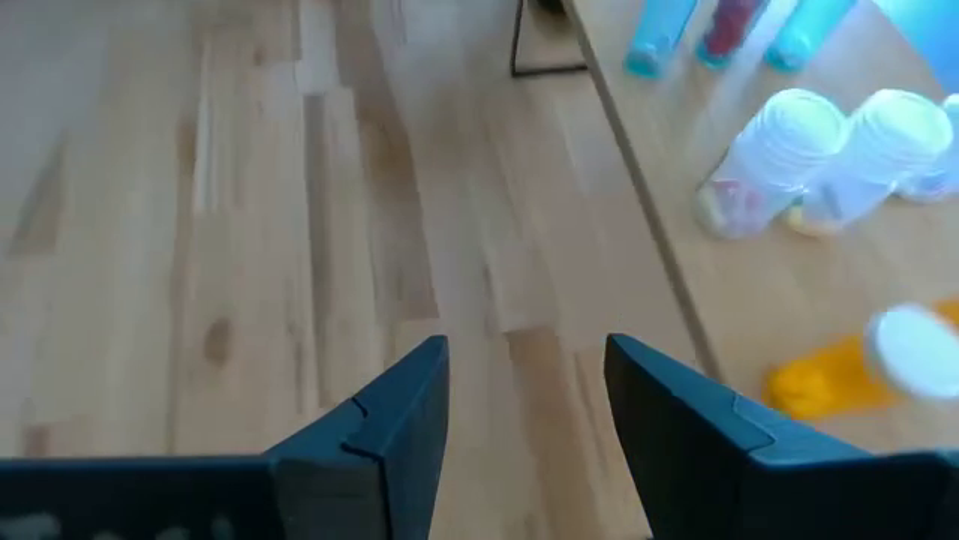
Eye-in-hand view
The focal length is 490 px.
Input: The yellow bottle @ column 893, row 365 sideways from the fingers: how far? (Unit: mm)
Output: right: 102 mm
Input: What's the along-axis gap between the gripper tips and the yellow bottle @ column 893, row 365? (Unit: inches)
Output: 0.8 in
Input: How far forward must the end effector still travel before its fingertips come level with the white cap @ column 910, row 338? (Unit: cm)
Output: 2.6 cm
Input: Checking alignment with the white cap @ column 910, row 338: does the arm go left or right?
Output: right
